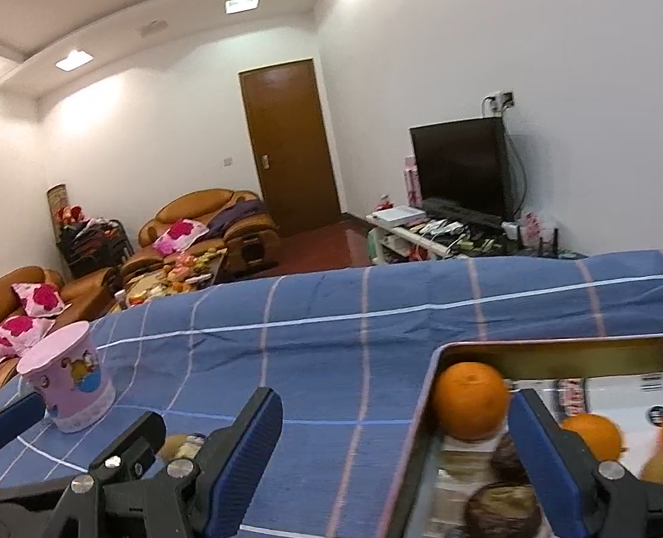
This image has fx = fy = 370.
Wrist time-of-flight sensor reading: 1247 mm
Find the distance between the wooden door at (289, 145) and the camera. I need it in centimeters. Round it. 424 cm
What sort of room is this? A living room
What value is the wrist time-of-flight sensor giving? 1247 mm
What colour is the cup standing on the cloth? The cup is pink.
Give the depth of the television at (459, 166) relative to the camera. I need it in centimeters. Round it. 163 cm
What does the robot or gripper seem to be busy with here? Probably picking up or sorting fruit
